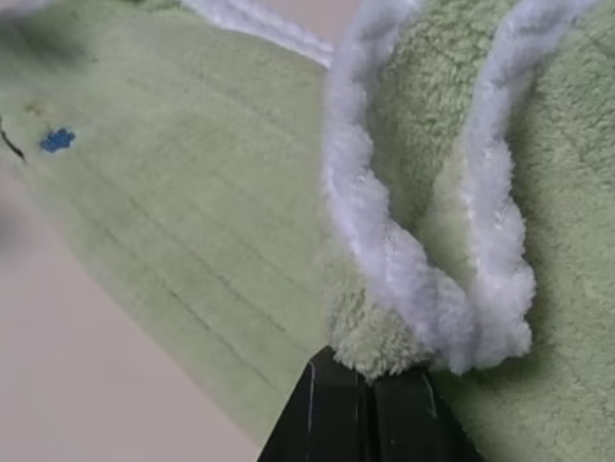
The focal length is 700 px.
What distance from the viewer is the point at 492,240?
0.129 meters

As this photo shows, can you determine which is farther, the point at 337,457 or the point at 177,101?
the point at 177,101

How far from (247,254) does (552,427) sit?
0.102 metres

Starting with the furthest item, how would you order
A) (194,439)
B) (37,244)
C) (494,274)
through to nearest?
(37,244), (194,439), (494,274)

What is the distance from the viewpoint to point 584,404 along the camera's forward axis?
12.2 centimetres

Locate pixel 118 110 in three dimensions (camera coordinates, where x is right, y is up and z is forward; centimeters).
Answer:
(-6.8, 4.3, 25.4)

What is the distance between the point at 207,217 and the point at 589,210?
115mm

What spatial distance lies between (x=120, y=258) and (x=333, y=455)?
5.57 inches

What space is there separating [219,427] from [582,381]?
93 millimetres

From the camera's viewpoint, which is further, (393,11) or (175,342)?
(175,342)

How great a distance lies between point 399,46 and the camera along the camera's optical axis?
0.450ft

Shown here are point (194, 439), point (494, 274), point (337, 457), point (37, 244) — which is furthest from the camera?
point (37, 244)

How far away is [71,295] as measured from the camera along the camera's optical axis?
0.219 m

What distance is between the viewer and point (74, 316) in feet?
0.701

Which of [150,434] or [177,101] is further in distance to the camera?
[177,101]

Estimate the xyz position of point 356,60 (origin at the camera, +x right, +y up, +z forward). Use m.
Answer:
(0.009, 0.032, 0.136)

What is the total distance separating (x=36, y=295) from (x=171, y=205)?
5.5cm

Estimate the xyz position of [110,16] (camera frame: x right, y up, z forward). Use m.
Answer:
(-0.081, 0.087, 0.289)

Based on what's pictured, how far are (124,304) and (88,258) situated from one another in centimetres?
2.5

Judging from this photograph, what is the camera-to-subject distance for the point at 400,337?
0.111m

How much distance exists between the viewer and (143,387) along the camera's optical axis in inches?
7.51

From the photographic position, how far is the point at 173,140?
0.772ft

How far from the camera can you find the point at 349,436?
0.095m
